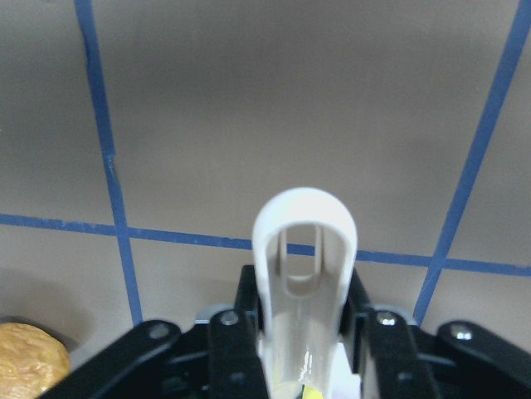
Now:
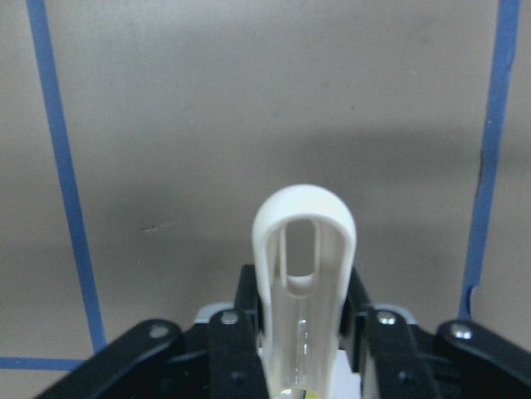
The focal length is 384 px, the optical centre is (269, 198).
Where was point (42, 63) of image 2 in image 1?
out of view
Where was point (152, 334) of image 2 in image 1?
on the gripper
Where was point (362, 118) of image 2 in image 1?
out of view
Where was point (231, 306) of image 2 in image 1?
on the gripper
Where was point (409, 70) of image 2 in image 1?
out of view
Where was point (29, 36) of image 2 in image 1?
out of view
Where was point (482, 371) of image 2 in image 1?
on the gripper
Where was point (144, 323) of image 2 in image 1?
on the gripper
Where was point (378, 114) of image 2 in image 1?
out of view
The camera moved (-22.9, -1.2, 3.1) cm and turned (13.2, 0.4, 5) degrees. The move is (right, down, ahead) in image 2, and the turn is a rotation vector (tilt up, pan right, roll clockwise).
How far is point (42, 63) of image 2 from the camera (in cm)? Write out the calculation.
Match in image 1: out of view, so can't triangulate
Depth by eye: about 22.1 cm
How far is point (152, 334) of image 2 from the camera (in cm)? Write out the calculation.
Match in image 1: it moves with the camera, so can't triangulate
Depth by eye: about 9.9 cm
